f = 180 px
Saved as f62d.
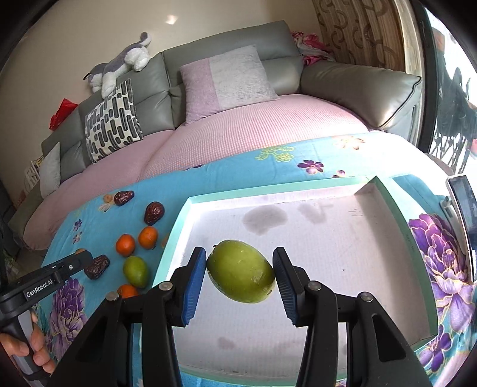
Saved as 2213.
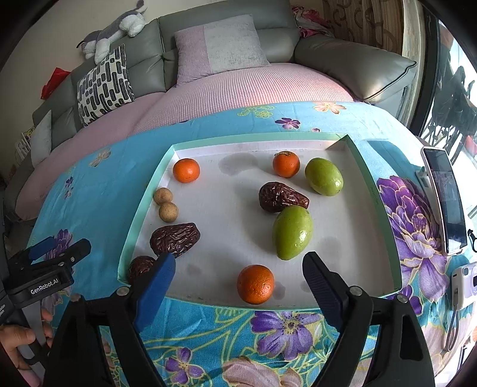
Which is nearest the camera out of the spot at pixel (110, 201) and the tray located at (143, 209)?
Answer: The tray located at (143, 209).
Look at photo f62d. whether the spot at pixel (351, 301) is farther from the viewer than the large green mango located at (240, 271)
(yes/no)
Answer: No.
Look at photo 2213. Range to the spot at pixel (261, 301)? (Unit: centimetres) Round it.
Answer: 13 centimeters.
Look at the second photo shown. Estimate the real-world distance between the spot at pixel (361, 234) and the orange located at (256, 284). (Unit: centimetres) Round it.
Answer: 13 centimeters.
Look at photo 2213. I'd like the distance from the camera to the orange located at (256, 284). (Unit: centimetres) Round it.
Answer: 13 centimeters.
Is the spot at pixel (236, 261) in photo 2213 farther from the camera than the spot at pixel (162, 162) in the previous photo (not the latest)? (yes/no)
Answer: No.
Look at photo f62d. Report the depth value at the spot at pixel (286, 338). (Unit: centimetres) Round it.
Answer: 13 centimeters.
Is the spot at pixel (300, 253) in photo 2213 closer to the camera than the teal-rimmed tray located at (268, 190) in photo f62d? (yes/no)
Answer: Yes.
